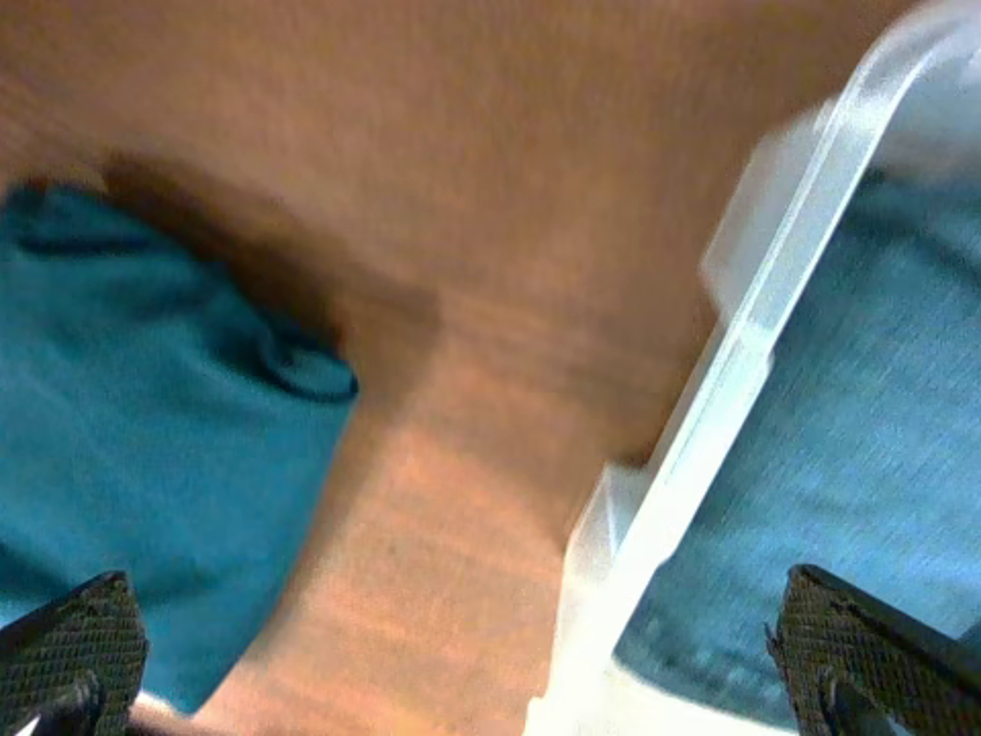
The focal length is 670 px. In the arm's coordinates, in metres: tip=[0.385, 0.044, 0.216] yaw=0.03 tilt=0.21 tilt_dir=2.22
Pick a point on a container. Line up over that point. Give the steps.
Container: pixel (979, 95)
Going straight down, the gripper lands at: (524, 308)
Error right in the image ≈ 0.175 m
Error up in the image ≈ 0.093 m
Image right, in the arm's axes = (cos(yaw), sin(yaw)) = (cos(0.03), sin(0.03)) = (1.000, 0.030)
Image up, in the arm's axes = (-sin(yaw), cos(yaw)) = (-0.030, 1.000)
Move = error right × image right + error up × image up = 0.175 × (1.000, 0.030) + 0.093 × (-0.030, 1.000) = (0.172, 0.098) m
New position = tip + move = (0.385, 0.044) + (0.172, 0.098) = (0.557, 0.142) m
Distance to move = √(0.172² + 0.098²) = 0.198 m
Lined up before the move (within 0.02 m)? 0.198 ≥ 0.02, so no
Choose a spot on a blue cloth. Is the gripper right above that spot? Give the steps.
Blue cloth: pixel (144, 420)
Going straight down, the gripper lands at: (524, 308)
Error right in the image ≈ -0.163 m
Error up in the image ≈ -0.046 m
Image right, in the arm's axes = (cos(yaw), sin(yaw)) = (cos(0.03), sin(0.03)) = (1.000, 0.030)
Image up, in the arm's axes = (-sin(yaw), cos(yaw)) = (-0.030, 1.000)
Move = error right × image right + error up × image up = -0.163 × (1.000, 0.030) + (-0.046) × (-0.030, 1.000) = (-0.162, -0.051) m
New position = tip + move = (0.385, 0.044) + (-0.162, -0.051) = (0.223, -0.007) m
Distance to move = √((-0.162)² + (-0.051)²) = 0.170 m
Lined up (within 0.02 m)? 0.170 ≥ 0.02, so no
